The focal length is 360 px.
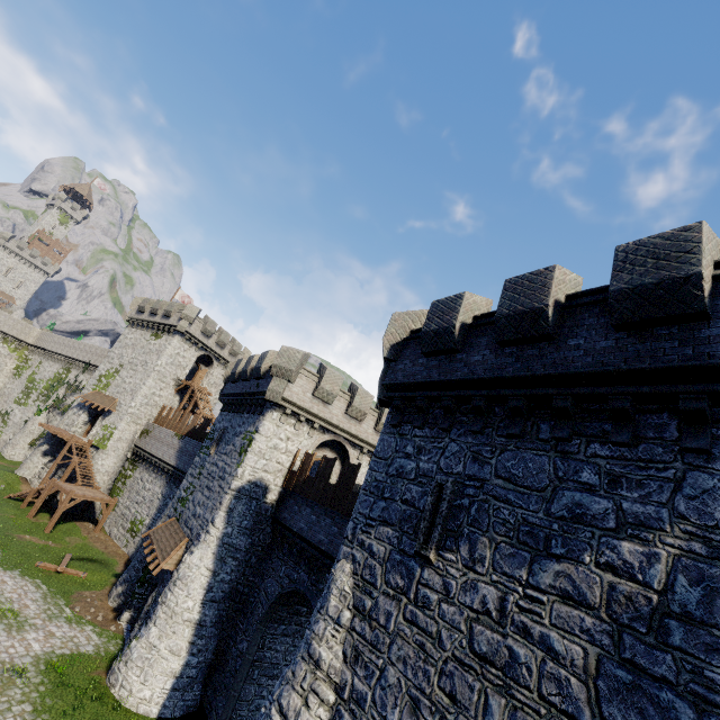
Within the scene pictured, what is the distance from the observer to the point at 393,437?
438 inches

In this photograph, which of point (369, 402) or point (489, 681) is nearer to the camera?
point (489, 681)

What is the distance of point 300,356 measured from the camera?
2039cm

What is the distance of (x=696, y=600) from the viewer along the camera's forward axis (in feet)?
15.9

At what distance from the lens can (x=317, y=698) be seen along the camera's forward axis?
325 inches

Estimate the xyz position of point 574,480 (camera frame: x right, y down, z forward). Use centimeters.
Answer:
(398, 225, 669)

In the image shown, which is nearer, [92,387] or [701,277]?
[701,277]

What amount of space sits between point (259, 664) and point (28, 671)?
899cm

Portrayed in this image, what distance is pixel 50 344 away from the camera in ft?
177

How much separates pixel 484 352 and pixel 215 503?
16.6 metres

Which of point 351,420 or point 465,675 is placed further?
point 351,420

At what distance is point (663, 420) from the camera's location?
613 centimetres

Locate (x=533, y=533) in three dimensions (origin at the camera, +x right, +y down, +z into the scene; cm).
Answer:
(326, 326, 676)

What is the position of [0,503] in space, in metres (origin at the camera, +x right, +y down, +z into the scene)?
(-30.03, 11.98, 30.08)

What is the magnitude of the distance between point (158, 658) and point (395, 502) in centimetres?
1458

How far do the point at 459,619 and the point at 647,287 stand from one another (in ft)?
23.4

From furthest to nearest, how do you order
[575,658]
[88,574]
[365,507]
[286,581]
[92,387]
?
1. [92,387]
2. [88,574]
3. [286,581]
4. [365,507]
5. [575,658]

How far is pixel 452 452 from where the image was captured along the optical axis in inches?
359

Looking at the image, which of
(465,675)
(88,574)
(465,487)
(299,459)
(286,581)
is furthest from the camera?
(88,574)

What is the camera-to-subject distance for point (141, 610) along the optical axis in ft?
66.7

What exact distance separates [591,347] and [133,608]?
2676 centimetres

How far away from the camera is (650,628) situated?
16.5 ft

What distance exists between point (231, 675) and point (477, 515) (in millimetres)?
16206
